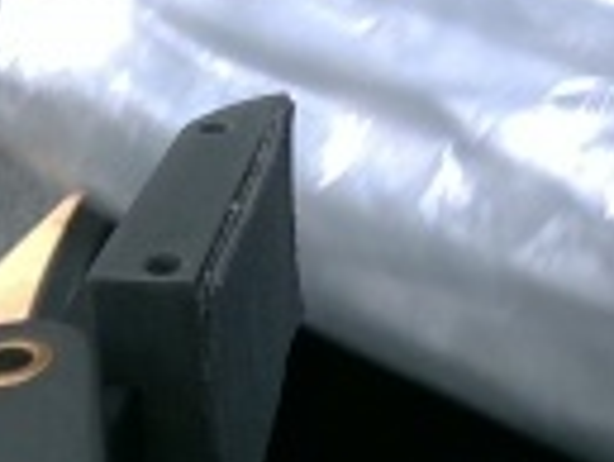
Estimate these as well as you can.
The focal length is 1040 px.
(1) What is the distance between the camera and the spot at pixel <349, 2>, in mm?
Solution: 157 mm
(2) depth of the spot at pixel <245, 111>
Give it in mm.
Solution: 103 mm
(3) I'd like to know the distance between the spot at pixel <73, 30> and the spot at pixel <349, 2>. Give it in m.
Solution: 0.04 m
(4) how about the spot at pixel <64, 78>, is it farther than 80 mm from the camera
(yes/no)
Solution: Yes
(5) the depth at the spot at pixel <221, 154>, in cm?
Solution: 9 cm
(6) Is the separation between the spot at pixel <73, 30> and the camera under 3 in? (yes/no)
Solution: No
